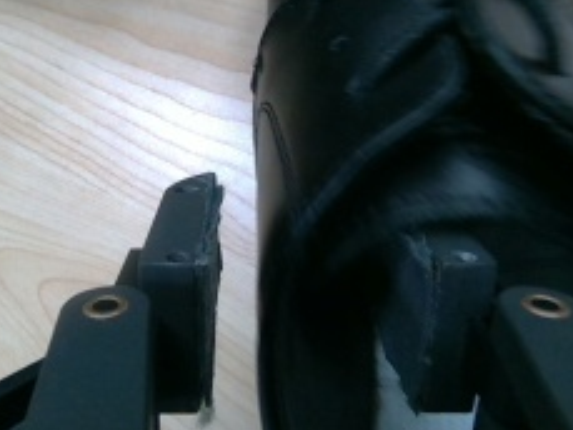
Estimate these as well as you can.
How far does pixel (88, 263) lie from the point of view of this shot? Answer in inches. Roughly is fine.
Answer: 8
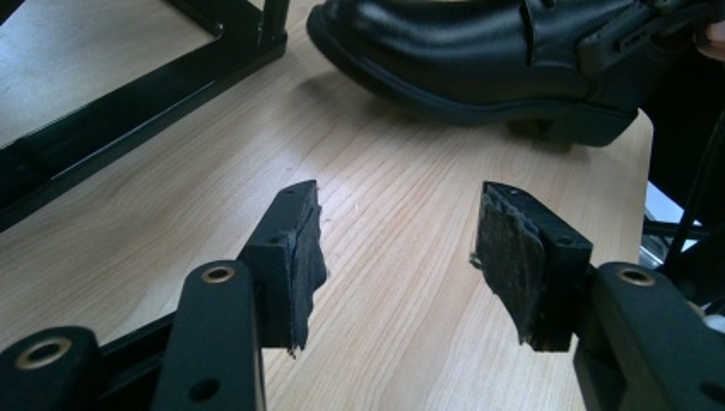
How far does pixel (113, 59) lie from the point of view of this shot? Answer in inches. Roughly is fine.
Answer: 9
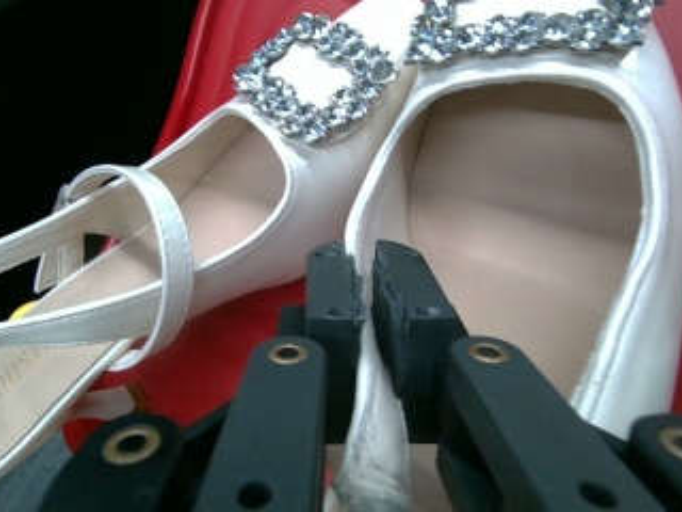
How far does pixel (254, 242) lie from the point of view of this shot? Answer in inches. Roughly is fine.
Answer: 6
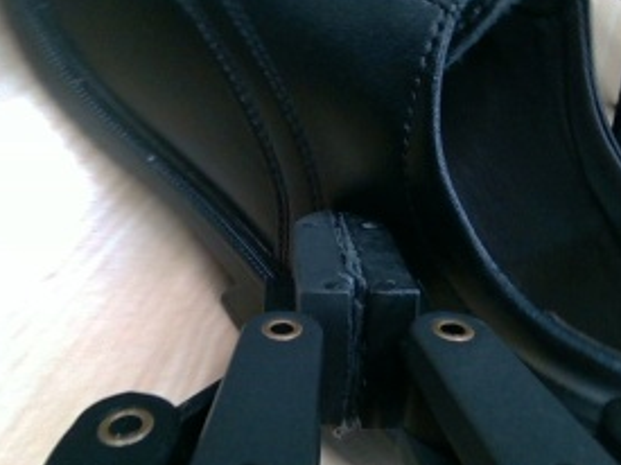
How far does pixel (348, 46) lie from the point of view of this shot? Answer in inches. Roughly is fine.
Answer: 4
